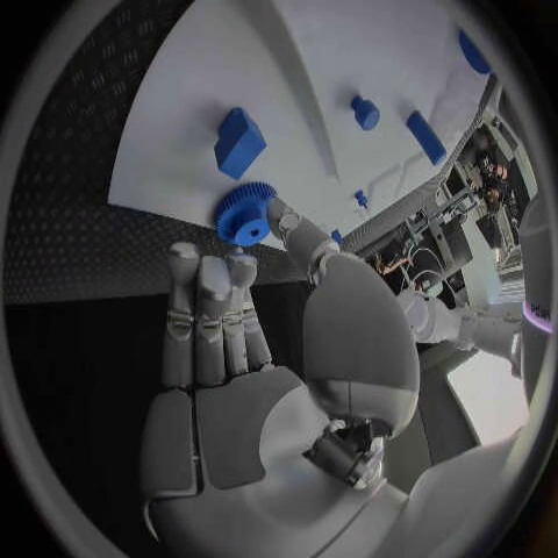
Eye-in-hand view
What's the distance from my viewpoint to the spot at (274, 167) in cm? Roughly is fine. Answer: 11 centimeters
What's the distance from my viewpoint to the spot at (223, 134) in cm? Roughly is fine. Answer: 6 centimeters
What's the distance from my viewpoint to the spot at (205, 202) in cm? Roughly is fine. Answer: 11 centimeters
